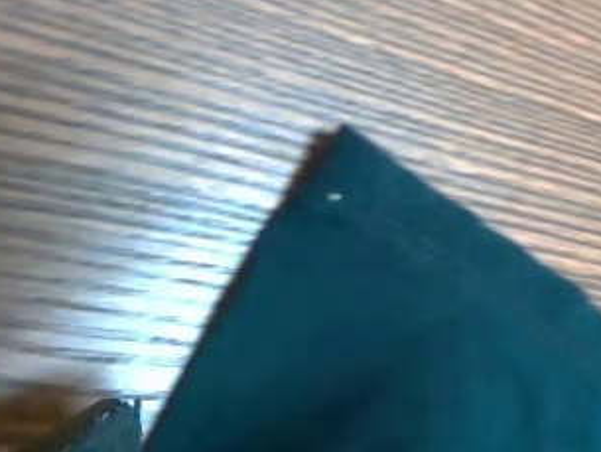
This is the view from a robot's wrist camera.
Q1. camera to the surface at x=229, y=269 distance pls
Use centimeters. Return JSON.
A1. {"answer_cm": 12.8}

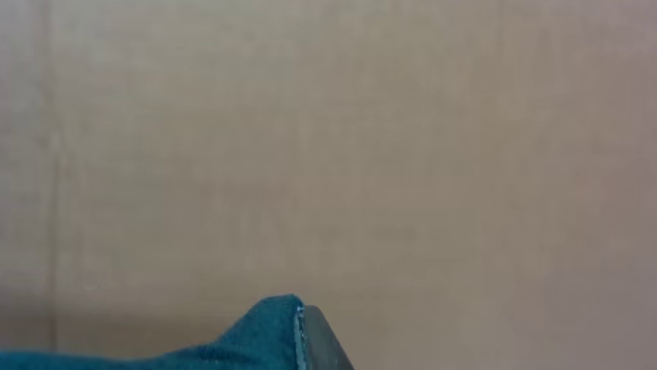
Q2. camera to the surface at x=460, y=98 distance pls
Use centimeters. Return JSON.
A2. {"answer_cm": 31.2}

